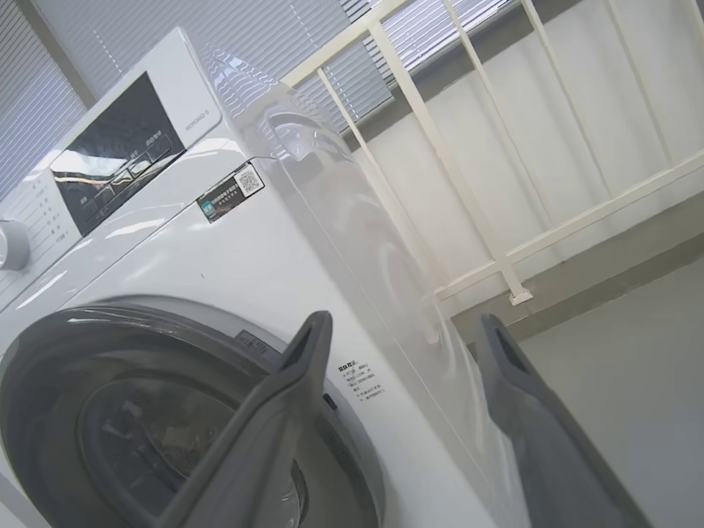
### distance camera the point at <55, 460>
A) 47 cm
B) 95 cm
A) 47 cm

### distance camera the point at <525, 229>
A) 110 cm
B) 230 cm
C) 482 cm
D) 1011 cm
A) 110 cm

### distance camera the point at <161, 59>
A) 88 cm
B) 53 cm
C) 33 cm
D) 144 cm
C) 33 cm

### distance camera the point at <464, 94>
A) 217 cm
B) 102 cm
B) 102 cm

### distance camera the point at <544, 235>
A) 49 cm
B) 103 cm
B) 103 cm

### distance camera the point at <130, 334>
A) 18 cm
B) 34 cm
B) 34 cm

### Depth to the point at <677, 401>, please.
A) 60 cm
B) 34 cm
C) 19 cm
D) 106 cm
A) 60 cm

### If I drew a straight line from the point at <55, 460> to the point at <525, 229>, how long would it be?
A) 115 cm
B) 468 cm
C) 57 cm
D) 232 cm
A) 115 cm

